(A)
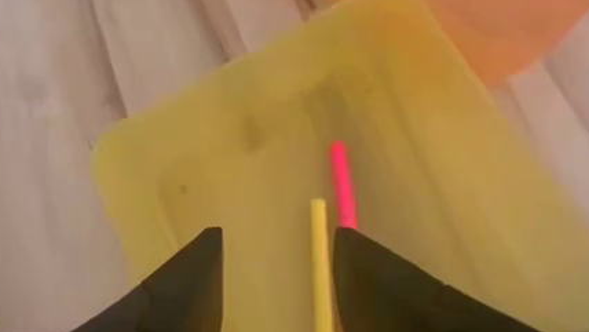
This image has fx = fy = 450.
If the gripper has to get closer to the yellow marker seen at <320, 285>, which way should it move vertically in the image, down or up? down
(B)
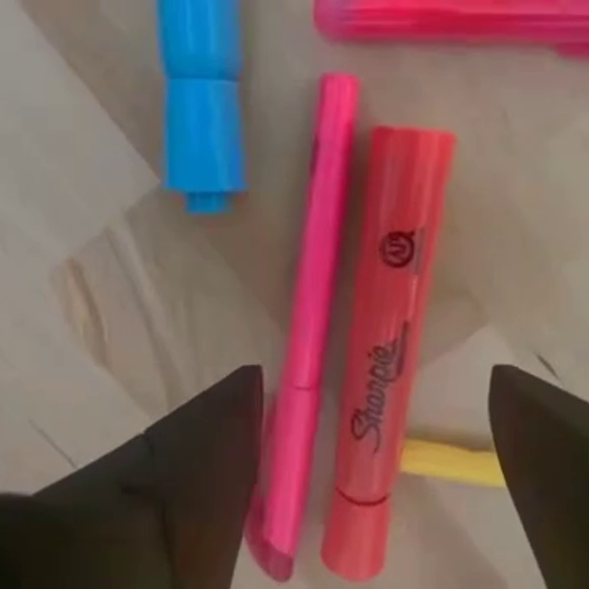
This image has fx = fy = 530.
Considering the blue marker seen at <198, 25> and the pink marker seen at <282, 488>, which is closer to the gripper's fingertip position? pink marker
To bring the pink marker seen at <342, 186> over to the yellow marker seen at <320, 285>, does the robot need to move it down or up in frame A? down
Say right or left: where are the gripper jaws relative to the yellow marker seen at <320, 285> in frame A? left
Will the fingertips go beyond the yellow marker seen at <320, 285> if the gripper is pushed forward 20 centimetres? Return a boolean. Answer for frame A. true
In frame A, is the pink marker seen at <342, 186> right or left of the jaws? right
